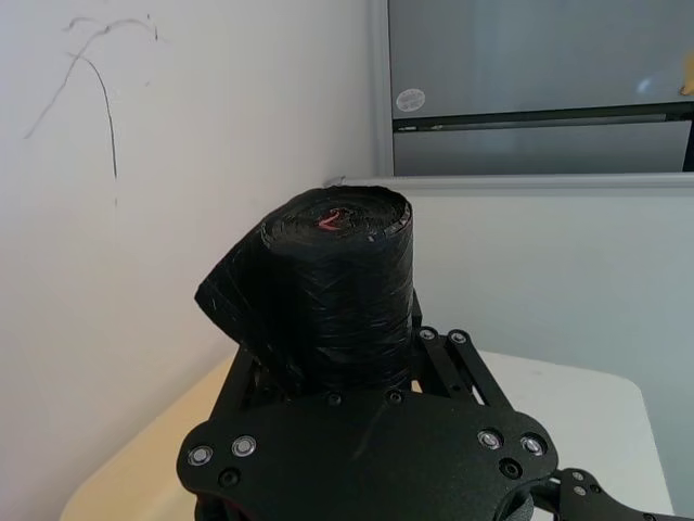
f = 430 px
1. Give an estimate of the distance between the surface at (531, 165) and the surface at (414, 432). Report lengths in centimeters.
110.0 cm
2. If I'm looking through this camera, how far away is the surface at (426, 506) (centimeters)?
9.2 cm
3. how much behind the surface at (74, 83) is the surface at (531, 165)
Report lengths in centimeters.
72.0 cm
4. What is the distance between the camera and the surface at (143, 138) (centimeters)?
43.0 cm
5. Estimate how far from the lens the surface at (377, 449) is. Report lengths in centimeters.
10.4 cm
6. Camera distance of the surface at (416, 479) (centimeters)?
9.7 cm
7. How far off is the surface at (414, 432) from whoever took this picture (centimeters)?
10.9 cm
